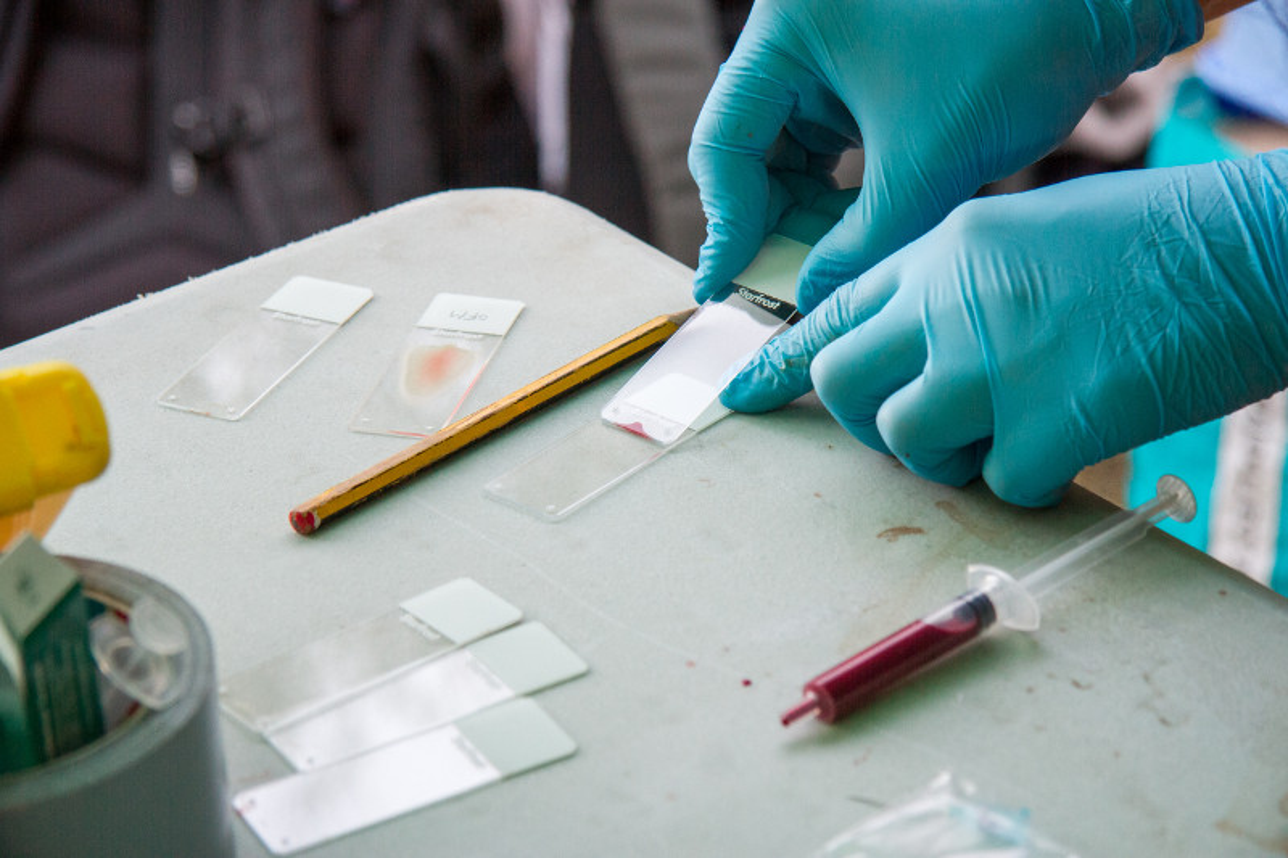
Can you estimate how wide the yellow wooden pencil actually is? Just about 0.3 inches.
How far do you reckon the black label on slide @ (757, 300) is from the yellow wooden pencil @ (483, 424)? ~3.7 inches
